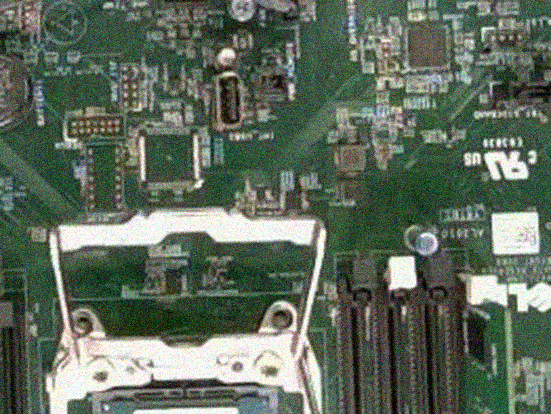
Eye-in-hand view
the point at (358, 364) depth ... 24.2 centimeters
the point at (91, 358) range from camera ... 22.9 centimeters
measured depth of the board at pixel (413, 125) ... 24.3 centimeters
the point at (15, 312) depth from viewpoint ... 21.6 centimeters
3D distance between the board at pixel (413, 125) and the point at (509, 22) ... 4.0 centimeters
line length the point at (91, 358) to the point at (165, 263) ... 3.3 centimeters
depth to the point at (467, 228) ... 24.7 centimeters
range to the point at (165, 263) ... 23.5 centimeters
